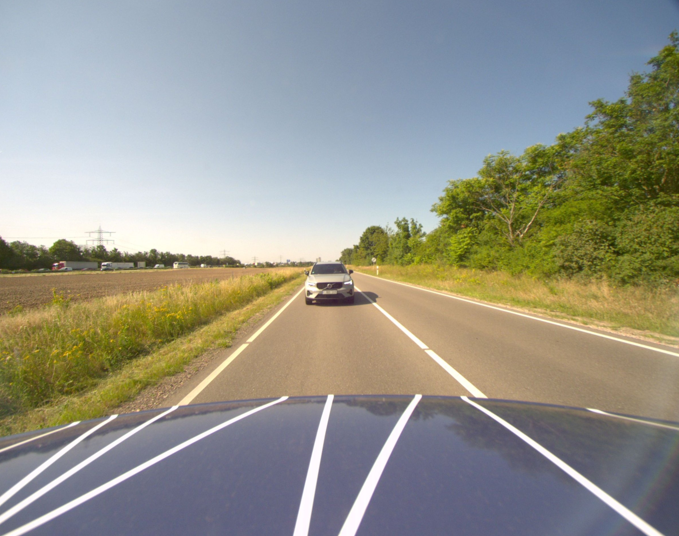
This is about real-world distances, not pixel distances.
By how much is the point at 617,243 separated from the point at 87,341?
14.8 m

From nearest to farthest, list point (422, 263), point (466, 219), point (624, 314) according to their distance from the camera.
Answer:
point (624, 314) → point (466, 219) → point (422, 263)

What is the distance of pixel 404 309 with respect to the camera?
8.98 metres

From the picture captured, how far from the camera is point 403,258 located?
1265 inches

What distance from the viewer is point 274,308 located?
9.79 meters

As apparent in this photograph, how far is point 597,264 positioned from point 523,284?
9.30ft

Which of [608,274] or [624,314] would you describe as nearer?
[624,314]

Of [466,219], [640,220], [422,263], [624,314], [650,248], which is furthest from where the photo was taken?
[422,263]

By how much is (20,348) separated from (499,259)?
1814 cm

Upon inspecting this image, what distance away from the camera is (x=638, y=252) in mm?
7936

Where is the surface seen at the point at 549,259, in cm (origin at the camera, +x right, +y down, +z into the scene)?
(892, -37, 1135)

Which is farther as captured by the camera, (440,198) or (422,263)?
(422,263)

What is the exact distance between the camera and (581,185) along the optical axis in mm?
9370

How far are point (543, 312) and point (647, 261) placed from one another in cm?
295

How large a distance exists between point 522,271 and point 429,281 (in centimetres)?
724

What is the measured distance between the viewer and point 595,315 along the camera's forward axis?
7.12 metres

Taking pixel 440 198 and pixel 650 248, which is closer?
pixel 650 248

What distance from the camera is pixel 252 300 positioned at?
483 inches

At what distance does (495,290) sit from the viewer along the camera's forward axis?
12.5 m

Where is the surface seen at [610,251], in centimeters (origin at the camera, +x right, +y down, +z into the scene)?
(940, -58, 933)

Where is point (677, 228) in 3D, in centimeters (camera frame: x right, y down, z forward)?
(1015, -120, 814)

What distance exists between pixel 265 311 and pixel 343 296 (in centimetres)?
287

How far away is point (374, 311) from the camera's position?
8864 millimetres
